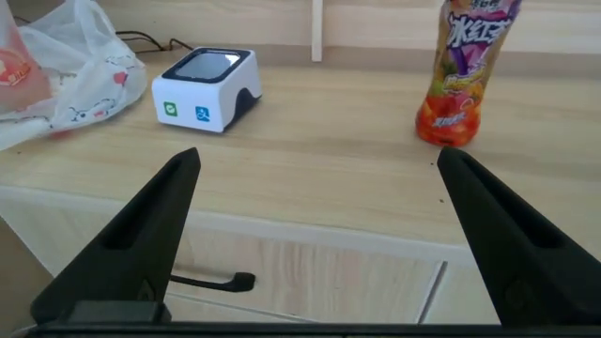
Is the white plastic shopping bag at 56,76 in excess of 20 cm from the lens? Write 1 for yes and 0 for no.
1
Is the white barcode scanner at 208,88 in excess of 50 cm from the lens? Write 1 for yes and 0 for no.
0
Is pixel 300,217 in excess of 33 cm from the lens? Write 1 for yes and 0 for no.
0
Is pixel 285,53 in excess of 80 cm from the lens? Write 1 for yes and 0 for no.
0
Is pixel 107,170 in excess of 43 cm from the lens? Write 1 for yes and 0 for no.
0
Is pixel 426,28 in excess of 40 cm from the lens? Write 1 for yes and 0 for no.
1
